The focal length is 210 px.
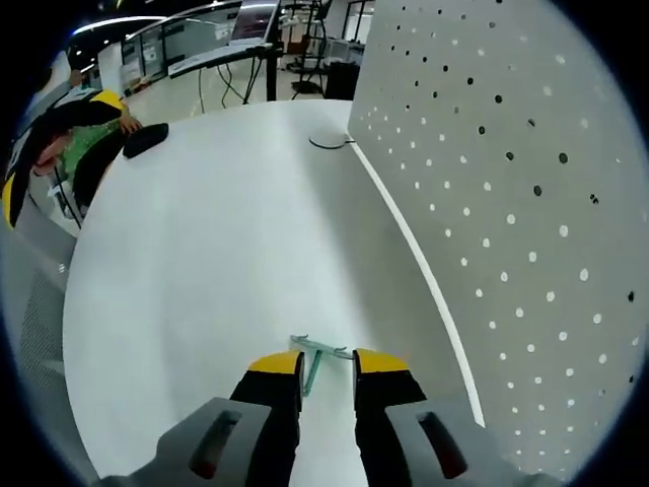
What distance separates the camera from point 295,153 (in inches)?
9.77

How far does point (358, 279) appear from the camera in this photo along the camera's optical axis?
0.17 m

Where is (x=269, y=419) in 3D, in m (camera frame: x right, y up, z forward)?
(-0.018, -0.052, 0.049)

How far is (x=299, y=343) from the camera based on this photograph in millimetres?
138

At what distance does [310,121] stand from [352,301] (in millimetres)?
292

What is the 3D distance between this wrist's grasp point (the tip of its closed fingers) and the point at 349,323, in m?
0.02

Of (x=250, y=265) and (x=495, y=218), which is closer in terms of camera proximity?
(x=495, y=218)

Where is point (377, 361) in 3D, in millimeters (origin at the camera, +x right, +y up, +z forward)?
(23, -52, 89)

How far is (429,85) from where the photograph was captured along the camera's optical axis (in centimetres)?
11.5

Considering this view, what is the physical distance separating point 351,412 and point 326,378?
32 millimetres

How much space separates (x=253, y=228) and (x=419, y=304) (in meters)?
0.16

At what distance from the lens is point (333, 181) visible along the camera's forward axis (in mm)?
229

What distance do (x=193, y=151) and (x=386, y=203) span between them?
27.0 centimetres

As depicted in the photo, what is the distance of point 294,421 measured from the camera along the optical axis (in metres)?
0.05

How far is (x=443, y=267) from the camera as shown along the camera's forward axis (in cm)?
15.7

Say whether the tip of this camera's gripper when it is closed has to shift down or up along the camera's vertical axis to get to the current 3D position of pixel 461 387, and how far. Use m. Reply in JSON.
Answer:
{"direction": "down", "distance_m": 0.061}

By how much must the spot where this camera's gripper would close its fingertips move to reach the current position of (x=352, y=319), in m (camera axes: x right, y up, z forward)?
(0.007, 0.005, 0.026)

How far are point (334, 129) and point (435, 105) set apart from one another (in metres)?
0.20

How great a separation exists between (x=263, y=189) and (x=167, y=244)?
11.2cm

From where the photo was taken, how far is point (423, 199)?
0.17m

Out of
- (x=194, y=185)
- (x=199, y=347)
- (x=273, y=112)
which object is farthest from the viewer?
(x=273, y=112)

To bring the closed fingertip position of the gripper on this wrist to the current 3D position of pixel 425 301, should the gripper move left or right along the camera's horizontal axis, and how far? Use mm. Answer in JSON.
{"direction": "right", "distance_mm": 73}

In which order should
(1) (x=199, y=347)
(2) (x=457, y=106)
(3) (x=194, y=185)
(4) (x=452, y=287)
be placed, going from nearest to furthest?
(2) (x=457, y=106), (1) (x=199, y=347), (4) (x=452, y=287), (3) (x=194, y=185)

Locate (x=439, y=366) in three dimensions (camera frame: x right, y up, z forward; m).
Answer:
(0.091, -0.094, 0.138)

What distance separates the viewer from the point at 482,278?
11.8 cm

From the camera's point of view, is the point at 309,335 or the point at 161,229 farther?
the point at 161,229
